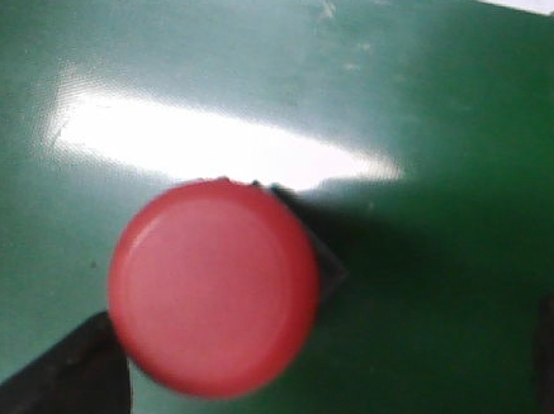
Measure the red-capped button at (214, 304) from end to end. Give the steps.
True size ≈ 3.4 cm
Edge pixels: (214, 181), (214, 396)
Apparent size = 396 − 181 = 215 px
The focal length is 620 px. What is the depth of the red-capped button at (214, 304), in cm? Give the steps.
Depth = focal length × true size ÷ apparent size = 620 × 3.4 ÷ 215 = 9.8 cm
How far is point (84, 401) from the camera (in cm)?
9.5
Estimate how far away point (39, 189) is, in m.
0.18
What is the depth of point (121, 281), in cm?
10.0
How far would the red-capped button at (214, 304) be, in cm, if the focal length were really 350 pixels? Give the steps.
Depth = focal length × true size ÷ apparent size = 350 × 3.4 ÷ 215 = 5.5 cm
